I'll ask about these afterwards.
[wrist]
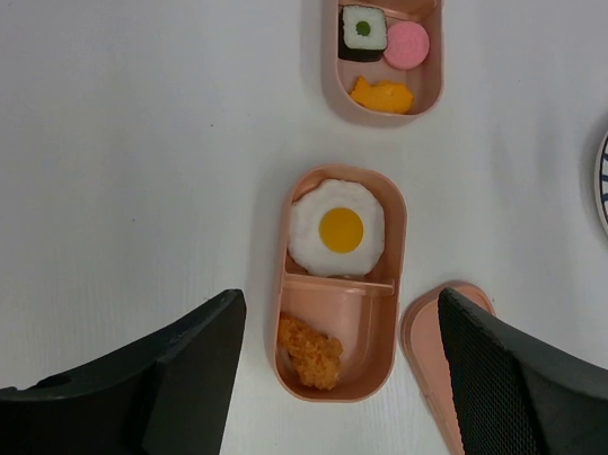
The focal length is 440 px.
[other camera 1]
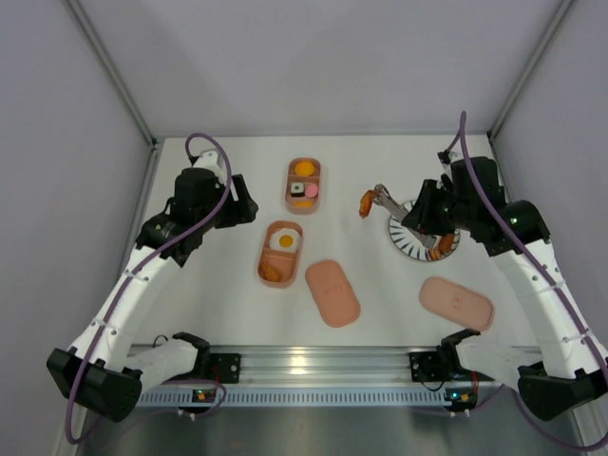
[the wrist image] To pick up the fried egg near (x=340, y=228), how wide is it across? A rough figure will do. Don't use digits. three inches
